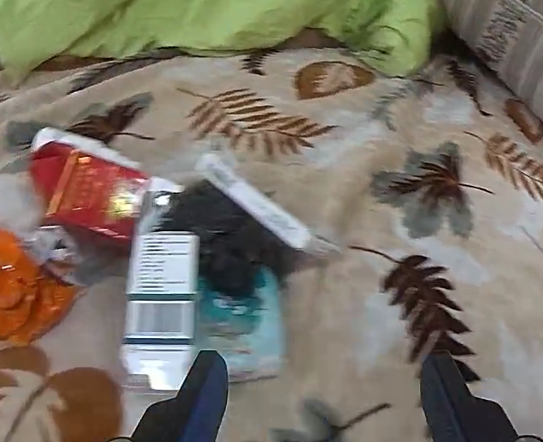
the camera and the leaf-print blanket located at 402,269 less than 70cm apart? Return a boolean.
True
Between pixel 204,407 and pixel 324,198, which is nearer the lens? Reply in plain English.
Looks like pixel 204,407.
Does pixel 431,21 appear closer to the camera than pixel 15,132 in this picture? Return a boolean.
False
